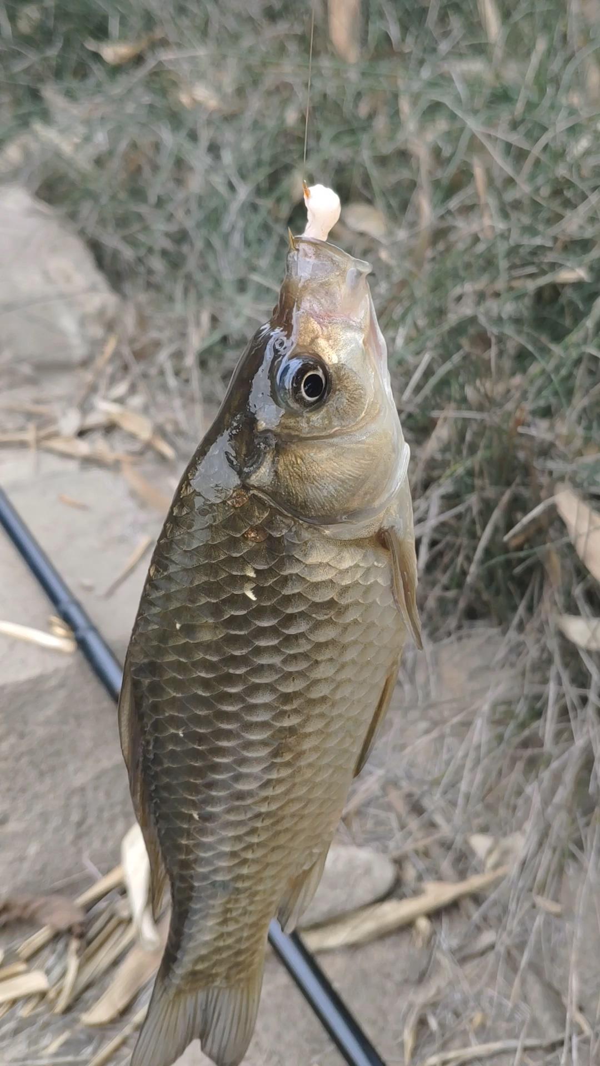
Prompt: Looking at this photo, what's the depth of the small stone at (x=349, y=883)? Reply in plain English.
Response: The camera is 37.3 cm from the small stone at (x=349, y=883).

